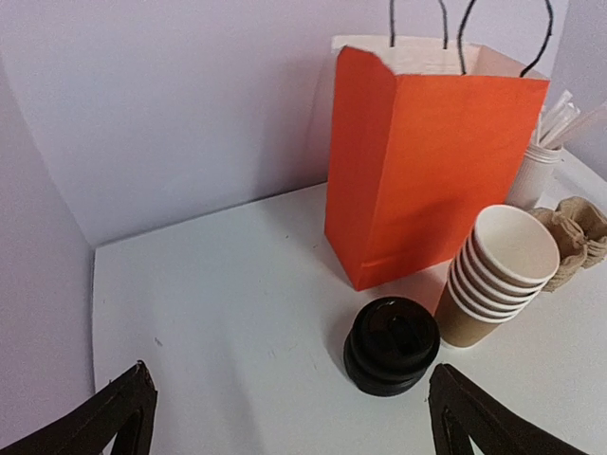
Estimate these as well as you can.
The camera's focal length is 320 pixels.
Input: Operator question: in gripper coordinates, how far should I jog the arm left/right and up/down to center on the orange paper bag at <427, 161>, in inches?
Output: 4.6 inches to the right and 0.9 inches up
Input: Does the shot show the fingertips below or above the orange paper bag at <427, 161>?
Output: below
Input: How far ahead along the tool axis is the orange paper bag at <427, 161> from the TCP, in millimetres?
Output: 202 millimetres
